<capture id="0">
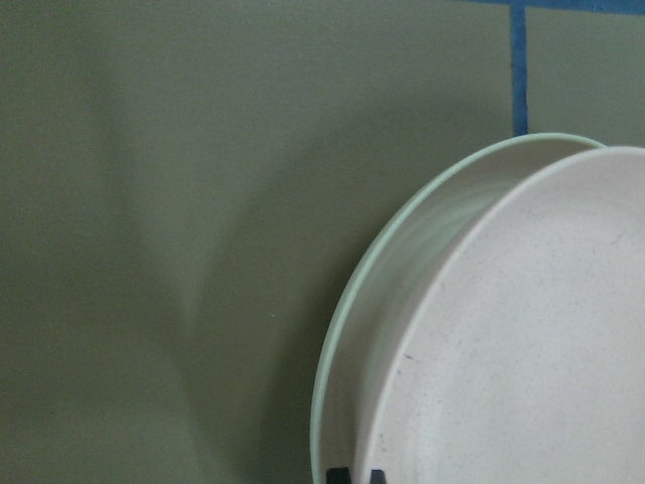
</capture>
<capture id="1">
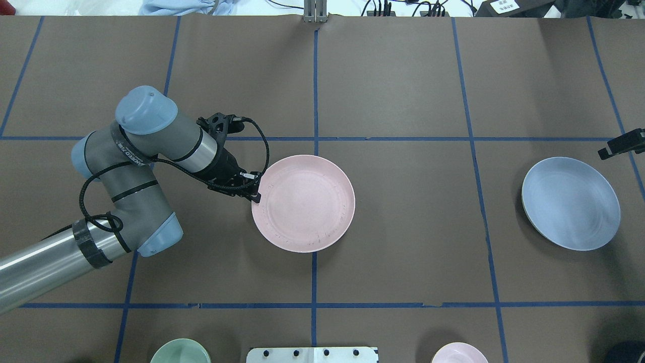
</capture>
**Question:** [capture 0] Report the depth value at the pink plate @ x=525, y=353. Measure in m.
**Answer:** 0.193

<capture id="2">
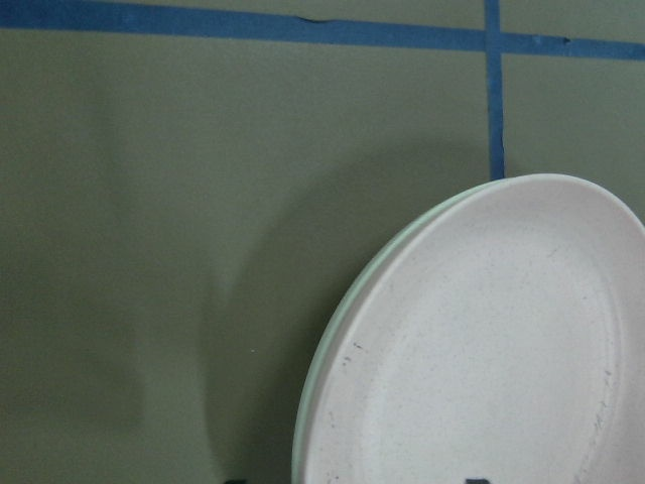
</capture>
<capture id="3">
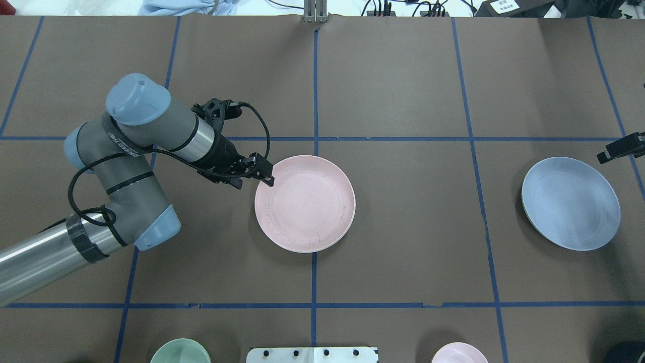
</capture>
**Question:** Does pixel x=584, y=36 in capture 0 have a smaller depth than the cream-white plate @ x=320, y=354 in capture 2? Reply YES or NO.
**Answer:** NO

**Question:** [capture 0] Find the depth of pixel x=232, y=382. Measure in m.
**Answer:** 0.179

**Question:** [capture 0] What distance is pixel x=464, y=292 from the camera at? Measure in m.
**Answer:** 0.177

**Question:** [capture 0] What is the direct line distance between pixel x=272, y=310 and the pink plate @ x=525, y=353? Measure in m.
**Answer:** 0.106

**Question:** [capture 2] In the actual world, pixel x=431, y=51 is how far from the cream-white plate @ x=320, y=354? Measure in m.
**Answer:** 0.143

